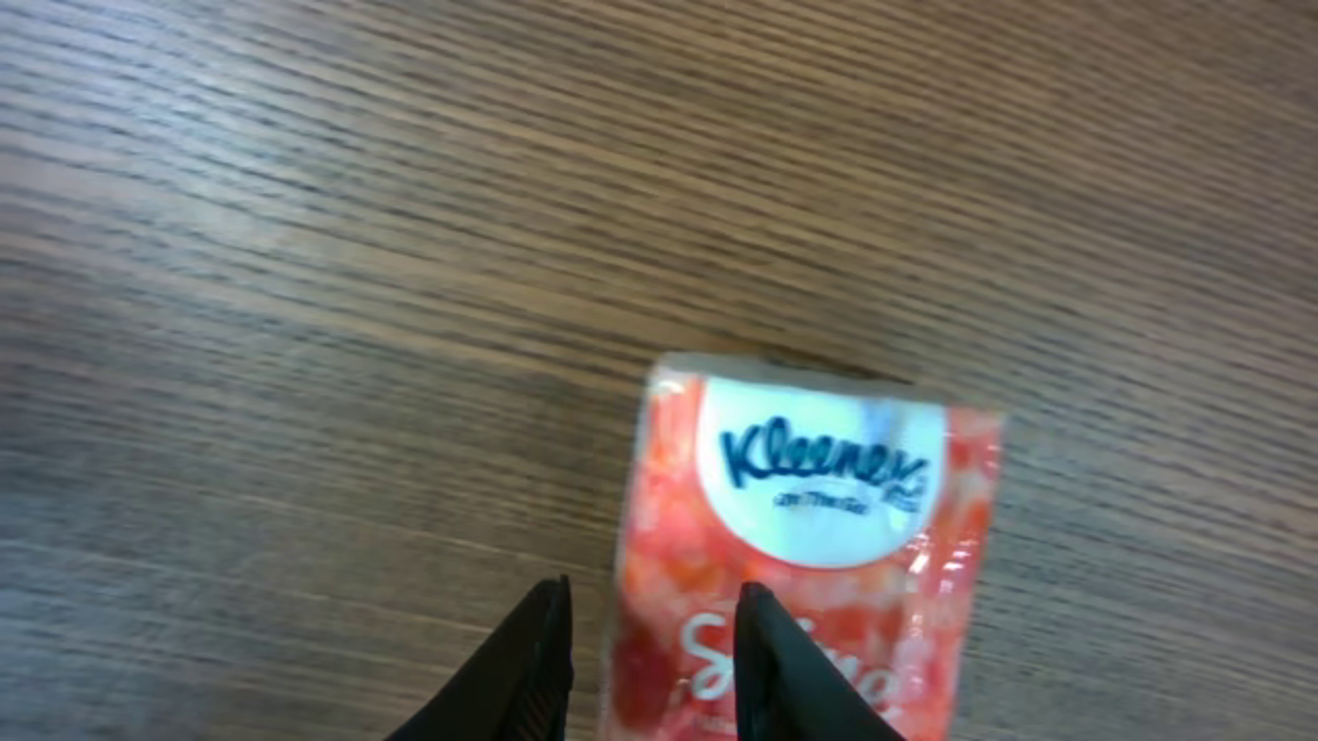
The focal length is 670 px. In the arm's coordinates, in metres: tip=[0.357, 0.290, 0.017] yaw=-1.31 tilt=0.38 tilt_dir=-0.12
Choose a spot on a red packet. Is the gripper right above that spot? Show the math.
Red packet: at (812, 490)
Where the gripper would land: (631, 550)
Offset right in the picture ≈ 0.022 m
Offset up in the picture ≈ 0.018 m
Picture right, in the arm's axes = (cos(yaw), sin(yaw)) = (cos(-1.31), sin(-1.31)) = (0.258, -0.966)
Picture up, in the arm's axes = (-sin(yaw), cos(yaw)) = (0.966, 0.258)
Move = offset right × picture right + offset up × picture up = 0.022 × (0.258, -0.966) + 0.018 × (0.966, 0.258) = (0.023, -0.017) m
Goal = tip + move = (0.357, 0.290) + (0.023, -0.017) = (0.380, 0.273) m
Length of the move = √(0.023² + (-0.017)²) = 0.029 m
Lined up (within 0.02 m)? 0.029 ≥ 0.02, so no
